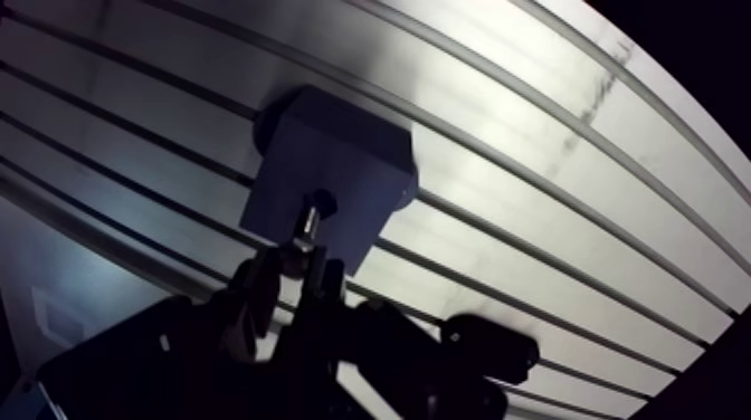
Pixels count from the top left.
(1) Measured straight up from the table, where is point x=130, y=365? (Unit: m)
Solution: 0.207m
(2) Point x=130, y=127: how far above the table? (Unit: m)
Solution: 0.000m
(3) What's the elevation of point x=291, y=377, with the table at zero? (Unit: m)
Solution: 0.210m
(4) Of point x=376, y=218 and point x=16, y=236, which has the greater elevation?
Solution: Point x=376, y=218
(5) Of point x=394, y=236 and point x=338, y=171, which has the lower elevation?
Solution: Point x=394, y=236
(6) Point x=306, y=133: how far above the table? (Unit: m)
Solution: 0.069m
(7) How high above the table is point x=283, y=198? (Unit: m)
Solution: 0.070m
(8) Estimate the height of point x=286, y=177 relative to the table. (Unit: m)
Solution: 0.070m
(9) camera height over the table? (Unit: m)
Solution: 0.270m
